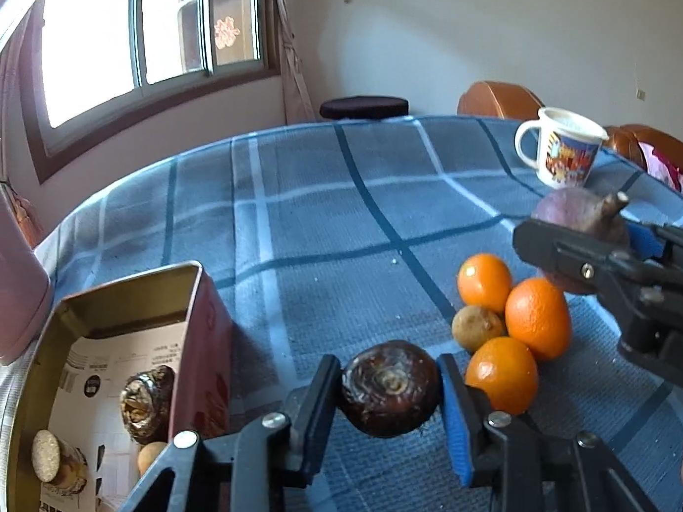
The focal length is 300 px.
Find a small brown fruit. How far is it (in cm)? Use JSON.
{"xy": [474, 325], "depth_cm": 15.5}
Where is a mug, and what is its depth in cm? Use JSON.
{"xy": [570, 140], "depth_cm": 28.7}
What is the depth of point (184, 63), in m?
0.981
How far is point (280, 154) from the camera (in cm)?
29.9
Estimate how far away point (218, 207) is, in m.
0.260
